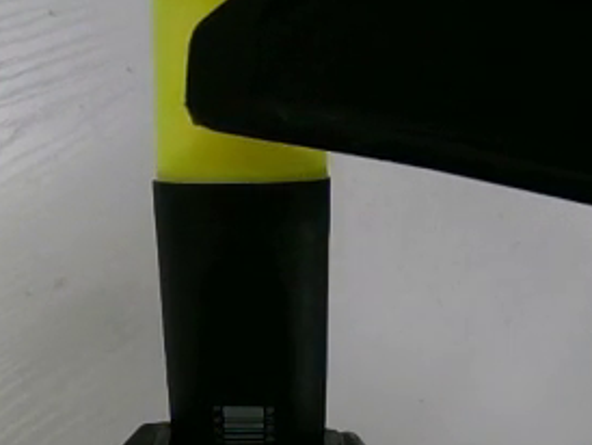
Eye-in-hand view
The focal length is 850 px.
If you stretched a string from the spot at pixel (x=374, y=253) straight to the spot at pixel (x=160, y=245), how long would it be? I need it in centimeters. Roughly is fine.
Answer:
19 cm
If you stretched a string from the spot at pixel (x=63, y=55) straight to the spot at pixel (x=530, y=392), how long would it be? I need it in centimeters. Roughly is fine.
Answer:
22 cm
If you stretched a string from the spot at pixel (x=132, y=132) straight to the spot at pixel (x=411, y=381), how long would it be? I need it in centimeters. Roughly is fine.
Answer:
13 cm
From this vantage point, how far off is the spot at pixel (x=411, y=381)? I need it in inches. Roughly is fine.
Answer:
12 in
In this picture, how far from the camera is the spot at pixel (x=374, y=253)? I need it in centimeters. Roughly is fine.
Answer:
32 cm
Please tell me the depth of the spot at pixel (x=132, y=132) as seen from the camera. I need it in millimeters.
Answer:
272 mm
